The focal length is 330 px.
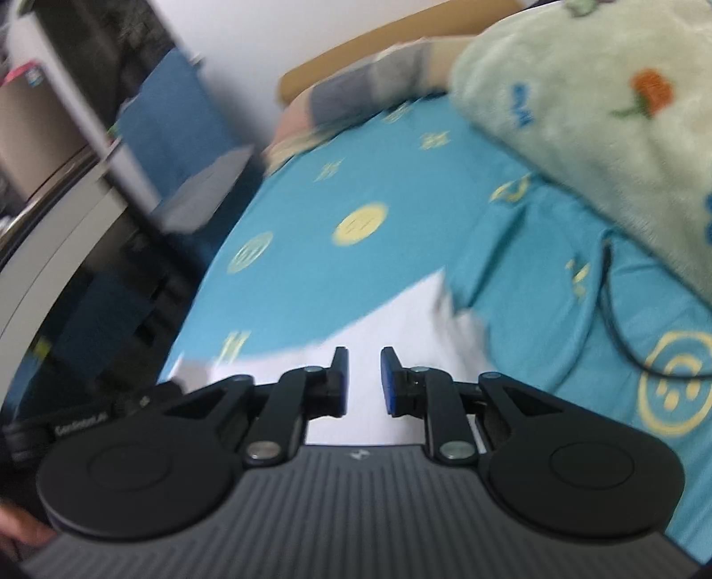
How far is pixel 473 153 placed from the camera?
42.4cm

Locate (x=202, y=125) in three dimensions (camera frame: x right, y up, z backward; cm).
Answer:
(-59.0, 56.1, -102.6)

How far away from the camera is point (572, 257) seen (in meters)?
0.254

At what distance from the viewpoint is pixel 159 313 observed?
1.186 metres

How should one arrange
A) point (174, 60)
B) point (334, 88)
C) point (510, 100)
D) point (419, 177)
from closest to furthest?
point (510, 100), point (419, 177), point (334, 88), point (174, 60)

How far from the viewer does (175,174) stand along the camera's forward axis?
4.091 ft

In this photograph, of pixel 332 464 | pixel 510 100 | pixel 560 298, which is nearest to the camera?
pixel 332 464

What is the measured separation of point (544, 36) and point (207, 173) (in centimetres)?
109.8

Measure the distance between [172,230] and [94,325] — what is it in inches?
19.99

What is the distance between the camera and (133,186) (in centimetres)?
156.1

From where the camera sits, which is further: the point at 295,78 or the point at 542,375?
the point at 295,78

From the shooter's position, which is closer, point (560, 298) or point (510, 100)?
point (560, 298)

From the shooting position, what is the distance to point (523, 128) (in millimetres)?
303

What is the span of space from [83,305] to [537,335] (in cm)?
128.7

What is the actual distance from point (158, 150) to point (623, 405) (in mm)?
1624

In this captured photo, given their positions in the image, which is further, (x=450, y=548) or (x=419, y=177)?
(x=419, y=177)

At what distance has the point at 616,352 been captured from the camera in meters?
0.183

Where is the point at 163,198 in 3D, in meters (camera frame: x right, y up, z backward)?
(-0.996, 0.396, -1.402)

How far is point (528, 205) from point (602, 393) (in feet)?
0.718

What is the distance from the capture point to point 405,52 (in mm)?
619

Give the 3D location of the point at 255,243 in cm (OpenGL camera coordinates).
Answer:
(-18.1, 5.7, -53.5)

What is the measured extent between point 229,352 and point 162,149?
1.259 meters

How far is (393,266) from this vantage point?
1.120 feet
